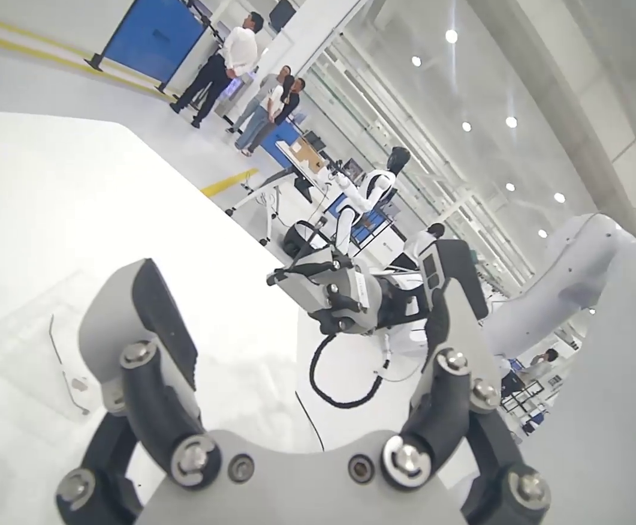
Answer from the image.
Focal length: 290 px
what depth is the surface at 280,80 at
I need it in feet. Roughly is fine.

12

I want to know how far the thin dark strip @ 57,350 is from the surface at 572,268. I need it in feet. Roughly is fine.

2

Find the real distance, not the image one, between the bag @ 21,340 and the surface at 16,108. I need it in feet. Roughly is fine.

7

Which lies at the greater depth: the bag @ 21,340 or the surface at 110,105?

surface at 110,105

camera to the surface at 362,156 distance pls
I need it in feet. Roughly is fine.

19

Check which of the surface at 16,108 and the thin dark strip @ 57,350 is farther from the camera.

surface at 16,108

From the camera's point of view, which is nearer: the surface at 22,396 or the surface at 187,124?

surface at 22,396

